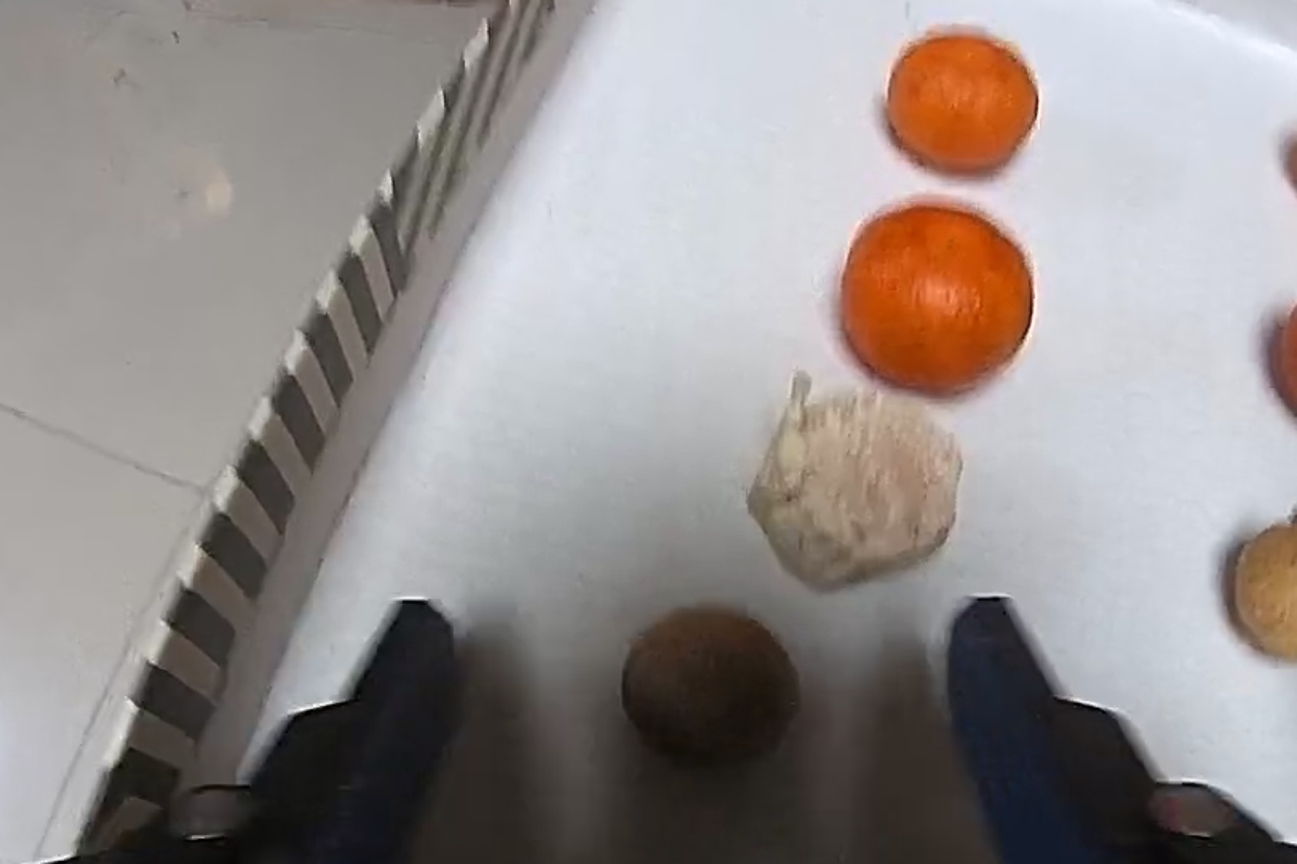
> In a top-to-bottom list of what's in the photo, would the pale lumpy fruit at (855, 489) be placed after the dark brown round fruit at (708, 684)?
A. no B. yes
A
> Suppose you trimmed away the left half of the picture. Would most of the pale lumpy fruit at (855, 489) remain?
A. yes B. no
A
